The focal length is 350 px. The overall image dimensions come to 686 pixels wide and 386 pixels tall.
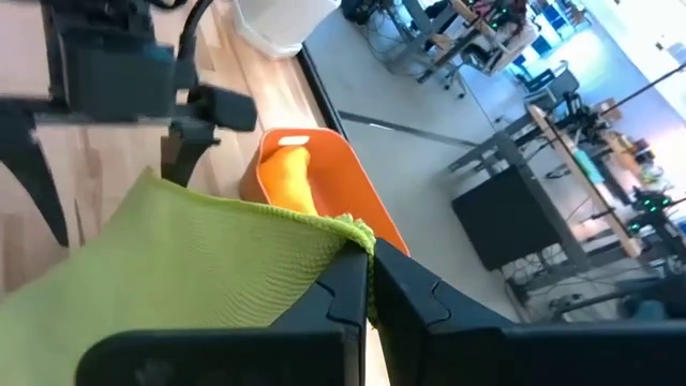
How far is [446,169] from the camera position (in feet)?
10.11

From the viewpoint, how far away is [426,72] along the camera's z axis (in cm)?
380.1

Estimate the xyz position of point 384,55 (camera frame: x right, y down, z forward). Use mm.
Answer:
(427, -1347, 3428)

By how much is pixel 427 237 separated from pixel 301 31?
6.352ft

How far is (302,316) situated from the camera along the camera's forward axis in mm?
60

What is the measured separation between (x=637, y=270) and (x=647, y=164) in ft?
4.37

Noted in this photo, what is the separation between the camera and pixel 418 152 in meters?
2.89

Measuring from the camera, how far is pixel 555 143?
8.483ft

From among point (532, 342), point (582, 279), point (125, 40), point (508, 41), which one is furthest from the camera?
point (508, 41)

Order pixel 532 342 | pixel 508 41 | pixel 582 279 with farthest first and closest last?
pixel 508 41
pixel 582 279
pixel 532 342

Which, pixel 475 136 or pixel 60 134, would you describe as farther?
pixel 475 136

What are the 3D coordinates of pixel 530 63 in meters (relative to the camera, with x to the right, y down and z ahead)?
(2.306, -1.567, 4.224)

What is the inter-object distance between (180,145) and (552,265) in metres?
3.01

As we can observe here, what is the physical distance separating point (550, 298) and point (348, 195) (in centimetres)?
310.4

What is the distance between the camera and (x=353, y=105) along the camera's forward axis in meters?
2.58

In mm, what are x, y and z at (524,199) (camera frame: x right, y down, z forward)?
(1297, 53, 2455)

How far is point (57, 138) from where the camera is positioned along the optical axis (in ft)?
0.99

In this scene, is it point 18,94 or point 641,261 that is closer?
point 18,94

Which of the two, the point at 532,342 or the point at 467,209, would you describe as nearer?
the point at 532,342

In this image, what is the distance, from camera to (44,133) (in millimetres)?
299

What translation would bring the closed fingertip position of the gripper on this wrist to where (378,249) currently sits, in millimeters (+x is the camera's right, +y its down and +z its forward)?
(0, -3, -14)

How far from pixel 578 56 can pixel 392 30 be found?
7.139ft

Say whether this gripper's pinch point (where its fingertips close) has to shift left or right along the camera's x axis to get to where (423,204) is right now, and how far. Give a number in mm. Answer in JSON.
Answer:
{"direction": "right", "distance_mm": 586}

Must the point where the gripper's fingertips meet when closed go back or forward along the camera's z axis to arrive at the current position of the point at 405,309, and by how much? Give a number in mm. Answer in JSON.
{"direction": "back", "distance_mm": 38}

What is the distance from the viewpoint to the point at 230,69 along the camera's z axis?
509mm

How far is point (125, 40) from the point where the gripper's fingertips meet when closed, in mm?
176

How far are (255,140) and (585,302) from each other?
3.32 meters
